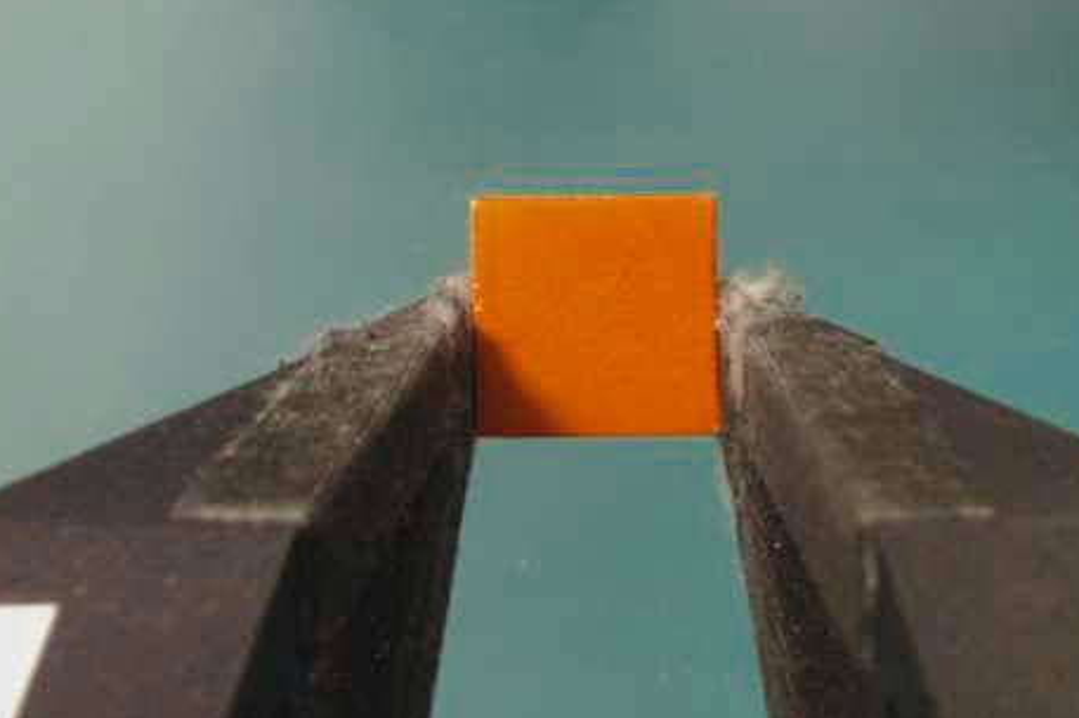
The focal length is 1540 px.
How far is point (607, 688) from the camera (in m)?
0.276
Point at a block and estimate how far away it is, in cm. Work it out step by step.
Pixel: (593, 284)
Edge pixels: (596, 197), (596, 435)
Span in pixels = 435 - 197 = 238 px
Real span: about 2.3 cm
Distance from the camera = focal length * real span / span in pixels = 1540 * 2.3 / 238 = 14.9 cm
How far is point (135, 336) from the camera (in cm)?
29.9
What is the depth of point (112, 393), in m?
0.294
